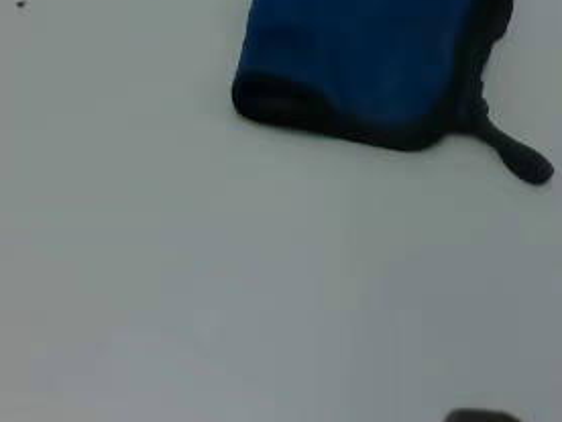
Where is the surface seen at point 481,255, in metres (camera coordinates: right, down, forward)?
(0.084, 0.019, 0.518)

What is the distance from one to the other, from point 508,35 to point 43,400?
10.49 inches

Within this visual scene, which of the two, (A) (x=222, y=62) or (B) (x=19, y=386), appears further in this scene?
(A) (x=222, y=62)

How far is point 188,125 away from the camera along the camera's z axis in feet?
1.804

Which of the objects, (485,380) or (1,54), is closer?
(485,380)

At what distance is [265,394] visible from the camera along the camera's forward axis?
1.603ft

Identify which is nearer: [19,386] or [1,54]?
[19,386]

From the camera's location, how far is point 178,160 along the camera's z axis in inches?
21.29

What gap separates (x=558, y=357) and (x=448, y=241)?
0.214 feet

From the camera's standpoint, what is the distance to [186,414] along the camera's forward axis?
48.4 cm

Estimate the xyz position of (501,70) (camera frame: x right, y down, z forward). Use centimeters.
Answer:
(10.1, -6.4, 56.5)

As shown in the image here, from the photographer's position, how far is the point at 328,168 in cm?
53.9

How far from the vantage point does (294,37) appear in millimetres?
555

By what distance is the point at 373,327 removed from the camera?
19.79 inches

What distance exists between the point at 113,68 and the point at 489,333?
208 mm

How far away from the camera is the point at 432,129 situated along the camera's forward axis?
1.767 feet

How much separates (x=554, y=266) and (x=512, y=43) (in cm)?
11.5

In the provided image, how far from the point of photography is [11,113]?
0.552 meters

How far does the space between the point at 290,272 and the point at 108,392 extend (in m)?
0.088

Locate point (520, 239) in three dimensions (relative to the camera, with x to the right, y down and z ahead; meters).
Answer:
(0.101, 0.012, 0.522)

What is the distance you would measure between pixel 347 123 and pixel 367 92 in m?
0.017
